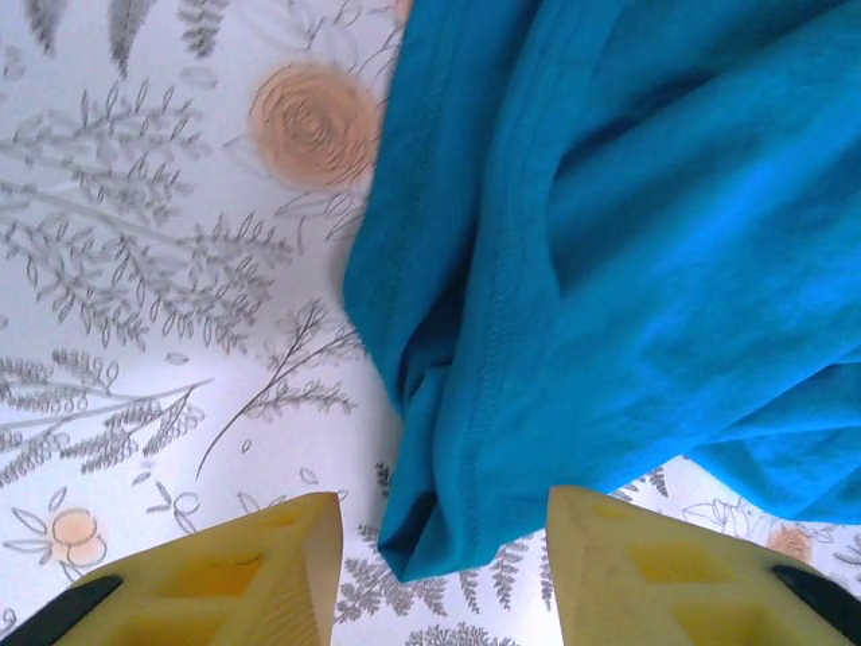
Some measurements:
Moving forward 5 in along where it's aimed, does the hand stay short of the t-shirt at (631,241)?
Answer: no
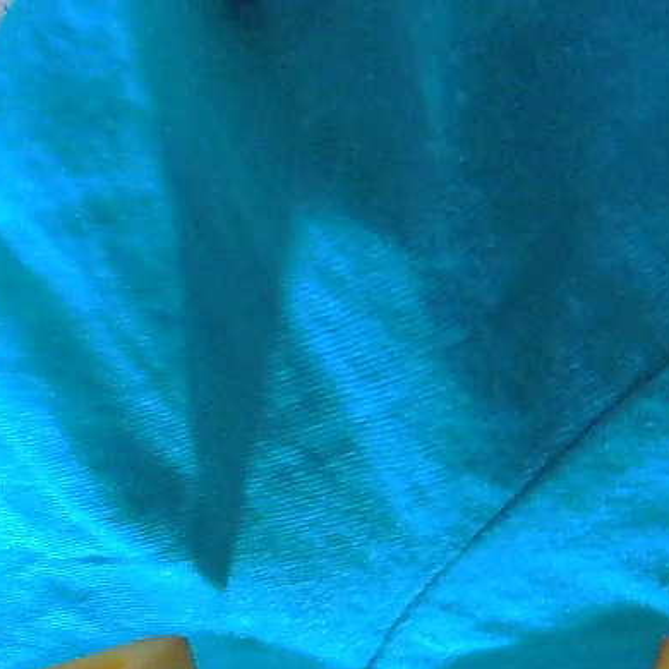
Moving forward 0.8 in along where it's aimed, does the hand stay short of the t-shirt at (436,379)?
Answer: no
